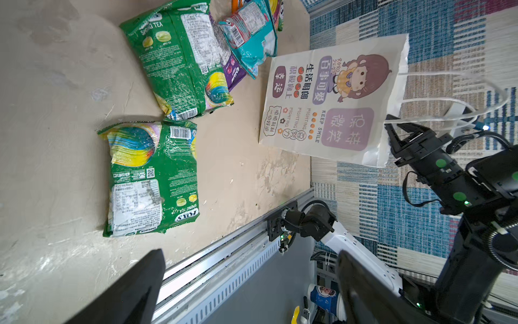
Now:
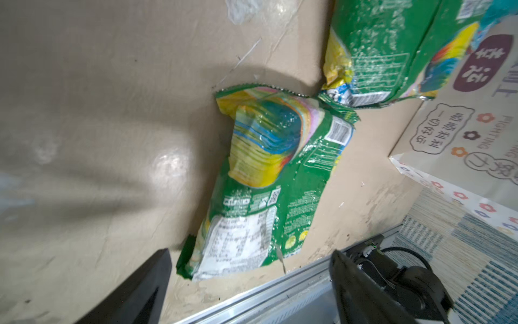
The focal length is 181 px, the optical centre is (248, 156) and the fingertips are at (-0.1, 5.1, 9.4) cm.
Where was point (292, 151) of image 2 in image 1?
[151, 147]
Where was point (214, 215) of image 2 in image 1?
[111, 187]
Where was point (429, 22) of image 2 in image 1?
[190, 78]
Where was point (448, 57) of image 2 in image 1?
[215, 87]
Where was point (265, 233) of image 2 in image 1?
[153, 195]
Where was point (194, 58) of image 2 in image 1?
[80, 120]
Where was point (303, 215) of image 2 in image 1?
[185, 184]
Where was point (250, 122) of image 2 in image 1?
[115, 137]
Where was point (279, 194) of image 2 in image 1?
[155, 172]
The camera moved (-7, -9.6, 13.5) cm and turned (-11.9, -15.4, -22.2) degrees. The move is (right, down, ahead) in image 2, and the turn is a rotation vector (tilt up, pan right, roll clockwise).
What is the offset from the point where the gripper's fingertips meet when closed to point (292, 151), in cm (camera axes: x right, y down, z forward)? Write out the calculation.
Same point in image 1: (151, 147)
Lens distortion: small
With the camera's turn undone = (151, 147) rotated by (11.9, 15.4, 22.2) degrees = (220, 86)
Disparity in x = 220 − 292 = -72 px
Pixels from centre = 220 − 248 = -28 px
Depth = (focal length × move right − pixels from centre × move ahead) ÷ disparity = (181 × (-7) − (-28) × 13.5) ÷ (-72) = (-1267 − (-378)) ÷ (-72) = -889 ÷ (-72) = 12.3 cm
Right of the camera = (x − centre x) × depth ÷ focal length = (292 − 248) × 12.3 ÷ 181 = 3.0 cm
Down from the camera = (y − centre y) × depth ÷ focal length = (151 − 156) × 12.3 ÷ 181 = -0.3 cm
From the fingertips = (right, down, depth) − fingertips = (3.0, -0.3, 12.3) − (-0.1, 5.1, 9.4) = (3.1, -5.4, 2.9) cm
Between the fingers? no
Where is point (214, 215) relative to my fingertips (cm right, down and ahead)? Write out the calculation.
Same point in image 1: (111, 187)
Lens distortion: small
With the camera's turn undone = (111, 187) rotated by (11.9, 15.4, 22.2) degrees = (179, 110)
Disparity in y = 110 − 215 = -105 px
Pixels from centre = 110 − 156 = -46 px
Depth = (focal length × move down − pixels from centre × move ahead) ÷ disparity = (181 × (-9.6) − (-46) × 13.5) ÷ (-105) = (-1737.6 − (-621)) ÷ (-105) = -1116.6 ÷ (-105) = 10.6 cm
Right of the camera ≈ -2.1 cm
Down from the camera ≈ 3.2 cm
From the fingertips = (right, down, depth) − fingertips = (-2.1, 3.2, 10.6) − (-0.1, 5.1, 9.4) = (-2.0, -1.9, 1.2) cm
Between the fingers? no
